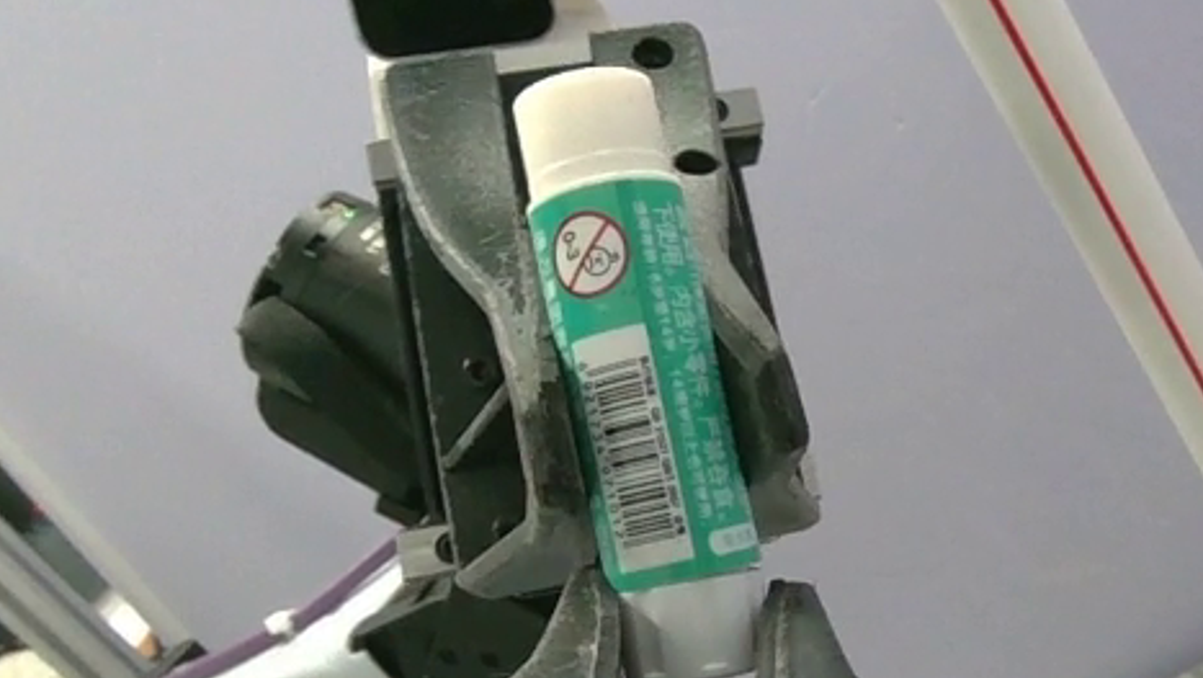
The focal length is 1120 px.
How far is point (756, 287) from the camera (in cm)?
23.1
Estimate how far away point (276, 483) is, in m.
0.731
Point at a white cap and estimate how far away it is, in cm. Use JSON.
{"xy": [583, 114], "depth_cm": 13.8}
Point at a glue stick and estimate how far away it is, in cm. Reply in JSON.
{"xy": [606, 199], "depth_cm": 13.4}
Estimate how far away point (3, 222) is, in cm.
67.0
